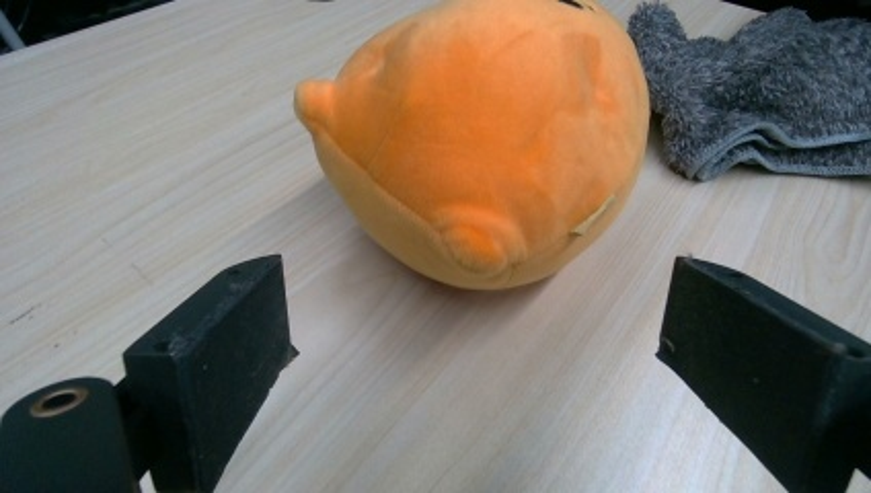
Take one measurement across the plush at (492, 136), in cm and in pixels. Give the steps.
True size ≈ 12.0 cm
Edges: (360, 221), (633, 46)
Apparent size = sqrt((633 - 360)^2 + (221 - 46)^2) = 324 px
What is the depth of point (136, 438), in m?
0.059
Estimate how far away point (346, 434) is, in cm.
16.7
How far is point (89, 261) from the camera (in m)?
0.215
